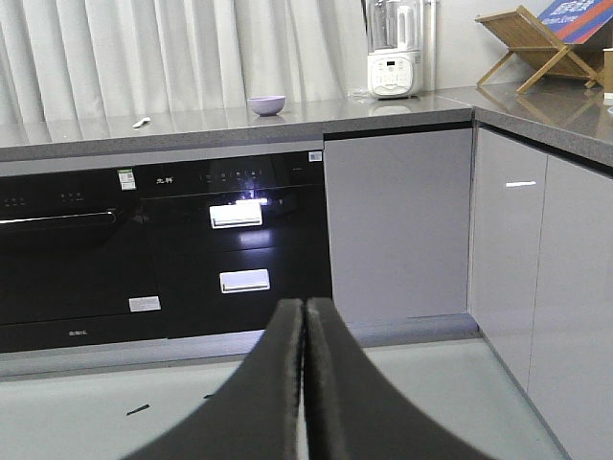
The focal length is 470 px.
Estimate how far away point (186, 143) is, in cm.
143.4
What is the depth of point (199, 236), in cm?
154.5
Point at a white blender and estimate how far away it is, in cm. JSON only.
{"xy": [395, 21], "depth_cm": 179.0}
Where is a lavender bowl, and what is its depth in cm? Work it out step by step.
Location: (264, 105)
Edges: (248, 105), (283, 105)
Apparent span = 283 - 248 = 35 px
Physical span: about 11.8 cm
Depth = focal length * physical span / apparent span = 470 * 11.8 / 35 = 158.5 cm
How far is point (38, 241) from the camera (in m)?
1.52
